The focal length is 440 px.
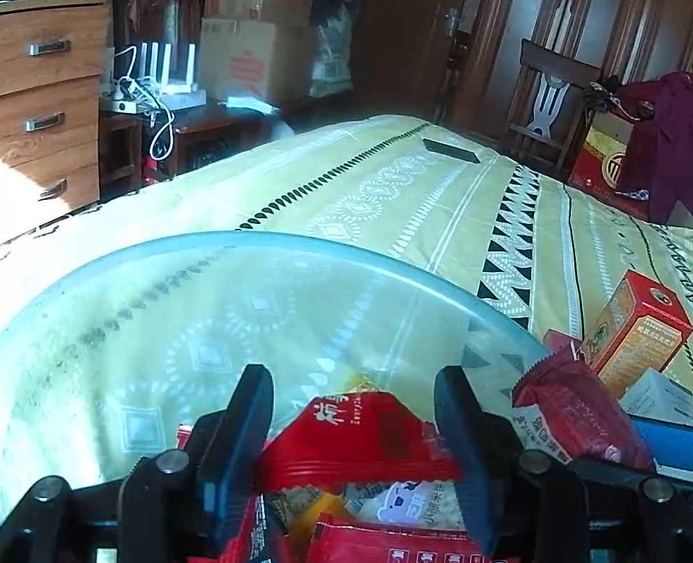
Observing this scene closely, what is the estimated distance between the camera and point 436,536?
0.627ft

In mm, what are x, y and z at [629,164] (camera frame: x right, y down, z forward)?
(1122, -457, 1407)

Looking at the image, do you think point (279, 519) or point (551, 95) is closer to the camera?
point (279, 519)

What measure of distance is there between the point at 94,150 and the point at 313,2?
1.183m

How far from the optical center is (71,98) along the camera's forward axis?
804mm

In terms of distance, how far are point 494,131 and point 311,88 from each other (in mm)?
907

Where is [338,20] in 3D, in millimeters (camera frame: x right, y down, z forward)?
(-39, -1314, 1901)

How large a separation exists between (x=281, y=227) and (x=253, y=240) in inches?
10.33

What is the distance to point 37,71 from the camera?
2.223 feet

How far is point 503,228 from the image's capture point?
759mm

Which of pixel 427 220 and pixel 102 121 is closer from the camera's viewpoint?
pixel 427 220

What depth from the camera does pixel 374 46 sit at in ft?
7.794

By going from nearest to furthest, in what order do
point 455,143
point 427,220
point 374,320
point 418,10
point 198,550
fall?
point 198,550 < point 374,320 < point 427,220 < point 455,143 < point 418,10

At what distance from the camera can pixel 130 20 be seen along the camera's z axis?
1.130 metres

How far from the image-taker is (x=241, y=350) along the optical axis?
0.361 meters

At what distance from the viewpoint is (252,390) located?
0.332 ft

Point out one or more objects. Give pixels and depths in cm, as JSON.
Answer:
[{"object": "yellow patterned bedspread", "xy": [425, 193], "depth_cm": 78.5}, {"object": "bright red packet", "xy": [354, 434], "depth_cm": 9.7}]

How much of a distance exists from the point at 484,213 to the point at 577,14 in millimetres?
1579
